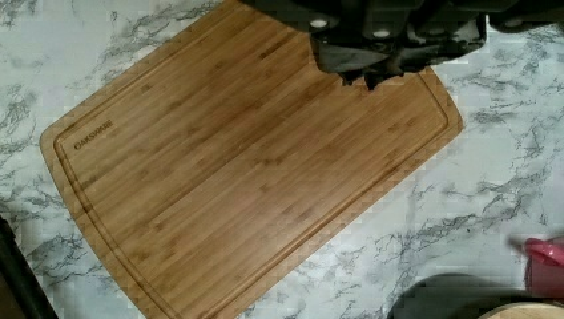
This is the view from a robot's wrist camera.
**At which pixel can you see a cutting board, and how far away, in centimeters?**
<253, 173>, 45.7 cm

**If I'm looking through this camera, how far away is the surface at <466, 188>? I need it in centimeters. Just the number.**
47.2

**What is the distance between the camera and the surface at <180, 205>? I need it in centimeters. Just the number.**
45.3

